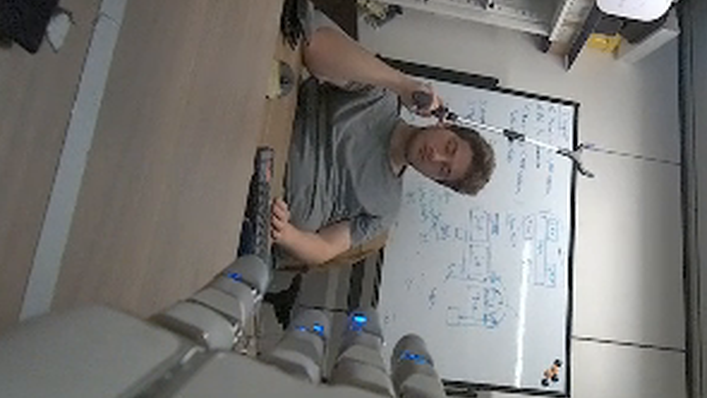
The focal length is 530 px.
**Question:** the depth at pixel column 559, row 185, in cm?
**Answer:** roughly 200.2 cm

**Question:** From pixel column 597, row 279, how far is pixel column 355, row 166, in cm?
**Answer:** roughly 125.2 cm

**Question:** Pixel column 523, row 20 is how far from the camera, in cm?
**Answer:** roughly 228.3 cm

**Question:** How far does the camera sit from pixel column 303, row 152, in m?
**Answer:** roughly 1.409 m

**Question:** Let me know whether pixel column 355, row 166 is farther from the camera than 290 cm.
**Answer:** no

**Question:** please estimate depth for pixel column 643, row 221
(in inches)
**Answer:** roughly 84.4 in

